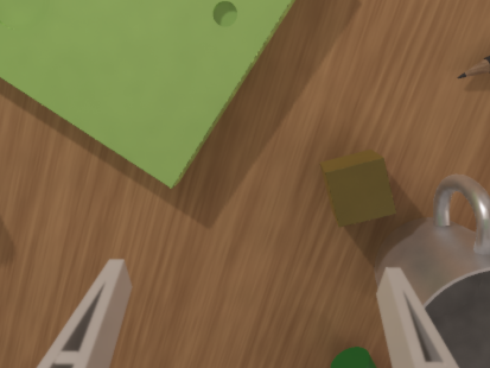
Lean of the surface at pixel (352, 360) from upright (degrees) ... 0
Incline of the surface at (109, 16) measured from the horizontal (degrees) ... 0
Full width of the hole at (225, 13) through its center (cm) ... 1.5
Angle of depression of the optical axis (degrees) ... 76
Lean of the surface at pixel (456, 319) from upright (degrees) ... 6
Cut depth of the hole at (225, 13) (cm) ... 0.4
